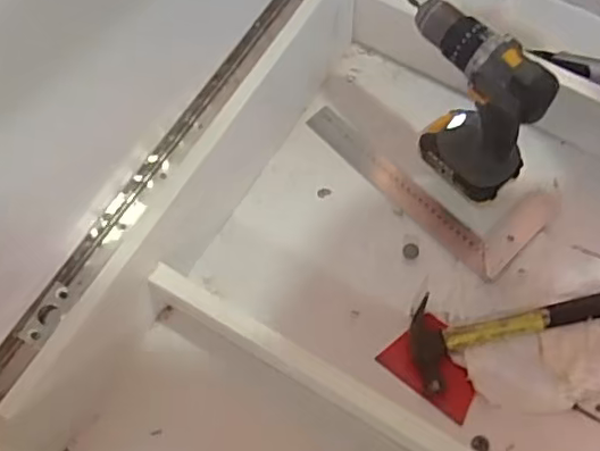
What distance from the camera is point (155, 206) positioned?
0.653m

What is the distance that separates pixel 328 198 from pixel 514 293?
9.53 inches

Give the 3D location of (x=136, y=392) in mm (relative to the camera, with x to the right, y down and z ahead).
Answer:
(-175, 179, 726)

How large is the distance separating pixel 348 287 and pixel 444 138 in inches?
8.16

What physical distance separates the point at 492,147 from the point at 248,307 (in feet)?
1.053

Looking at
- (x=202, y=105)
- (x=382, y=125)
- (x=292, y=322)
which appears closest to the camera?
(x=202, y=105)

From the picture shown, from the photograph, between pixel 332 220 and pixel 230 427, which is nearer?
pixel 230 427

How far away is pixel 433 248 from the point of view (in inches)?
30.29

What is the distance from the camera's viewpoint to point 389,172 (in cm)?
81.1

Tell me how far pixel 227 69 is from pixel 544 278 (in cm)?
42.2

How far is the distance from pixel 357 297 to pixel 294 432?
162mm

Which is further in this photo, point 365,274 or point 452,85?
point 452,85

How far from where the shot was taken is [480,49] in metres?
0.627

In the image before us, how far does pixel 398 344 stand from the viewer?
2.419 feet

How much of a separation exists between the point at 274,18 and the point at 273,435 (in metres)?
0.448

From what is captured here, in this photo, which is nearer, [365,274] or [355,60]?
[365,274]

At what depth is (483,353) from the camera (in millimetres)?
725

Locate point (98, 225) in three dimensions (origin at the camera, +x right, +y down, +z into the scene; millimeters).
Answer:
(-186, 0, 622)

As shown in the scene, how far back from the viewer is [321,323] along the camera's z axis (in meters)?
0.749

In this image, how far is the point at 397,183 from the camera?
805mm

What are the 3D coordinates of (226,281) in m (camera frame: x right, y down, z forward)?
(-0.083, 0.063, 0.763)

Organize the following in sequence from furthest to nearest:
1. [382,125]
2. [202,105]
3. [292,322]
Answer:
1. [382,125]
2. [292,322]
3. [202,105]

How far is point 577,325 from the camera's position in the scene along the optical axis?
0.713 meters
